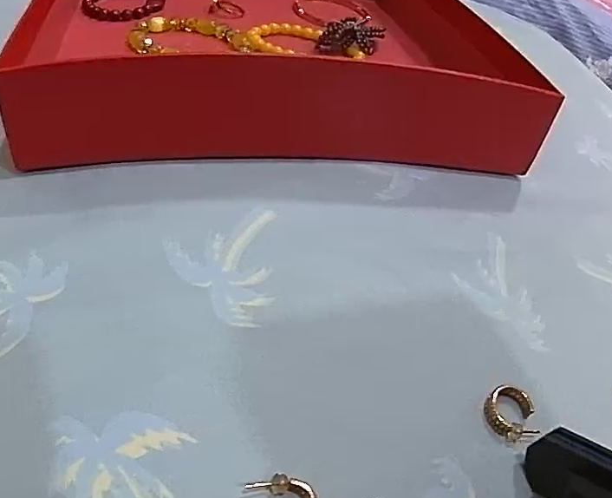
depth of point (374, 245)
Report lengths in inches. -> 8.0
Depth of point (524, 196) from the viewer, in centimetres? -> 25.2
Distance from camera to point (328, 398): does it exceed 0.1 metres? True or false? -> True.
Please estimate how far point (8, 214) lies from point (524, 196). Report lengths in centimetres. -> 23.3
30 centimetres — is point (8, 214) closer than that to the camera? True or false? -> True.
